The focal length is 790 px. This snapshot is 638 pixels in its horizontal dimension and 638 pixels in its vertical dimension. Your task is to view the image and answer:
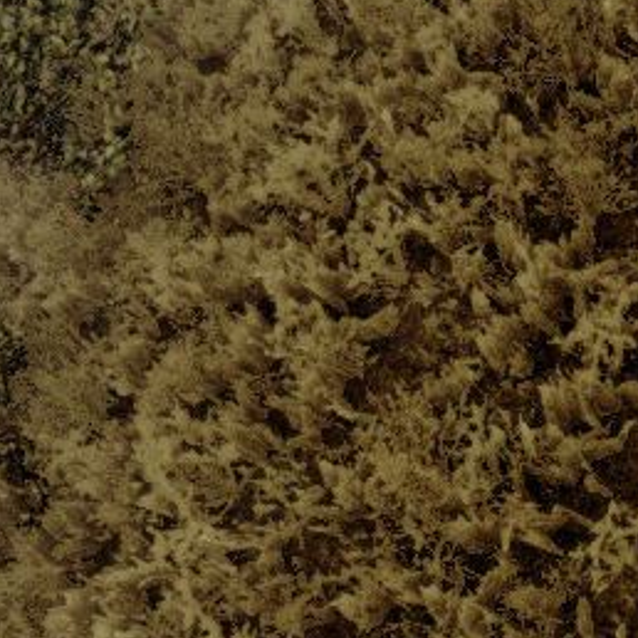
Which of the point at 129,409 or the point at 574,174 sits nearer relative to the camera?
the point at 574,174

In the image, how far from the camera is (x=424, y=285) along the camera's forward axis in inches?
175

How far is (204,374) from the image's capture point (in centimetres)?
472

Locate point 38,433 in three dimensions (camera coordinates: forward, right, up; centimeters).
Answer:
(501, -188, -77)

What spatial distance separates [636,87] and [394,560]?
98.5 inches

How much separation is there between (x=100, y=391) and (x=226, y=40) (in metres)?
2.85

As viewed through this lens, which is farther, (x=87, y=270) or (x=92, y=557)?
(x=87, y=270)

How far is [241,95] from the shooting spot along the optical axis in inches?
231

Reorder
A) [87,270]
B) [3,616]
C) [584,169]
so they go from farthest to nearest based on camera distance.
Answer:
[87,270], [3,616], [584,169]

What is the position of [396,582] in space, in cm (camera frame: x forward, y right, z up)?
(349, 30, -113)

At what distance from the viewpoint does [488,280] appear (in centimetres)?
436

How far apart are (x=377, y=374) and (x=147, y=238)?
177 centimetres

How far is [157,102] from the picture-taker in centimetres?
618

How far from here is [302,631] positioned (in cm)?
365

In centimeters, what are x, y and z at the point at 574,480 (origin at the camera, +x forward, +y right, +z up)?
(369, 107, -71)

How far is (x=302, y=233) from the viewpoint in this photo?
501cm

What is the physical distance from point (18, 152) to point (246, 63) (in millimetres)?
1811

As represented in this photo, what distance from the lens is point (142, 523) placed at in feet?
15.4

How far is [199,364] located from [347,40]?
2.67 m

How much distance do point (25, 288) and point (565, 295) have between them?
13.5 ft

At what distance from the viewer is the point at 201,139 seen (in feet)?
17.8

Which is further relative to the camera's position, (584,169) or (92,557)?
(92,557)

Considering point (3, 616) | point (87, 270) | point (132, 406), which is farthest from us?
point (87, 270)
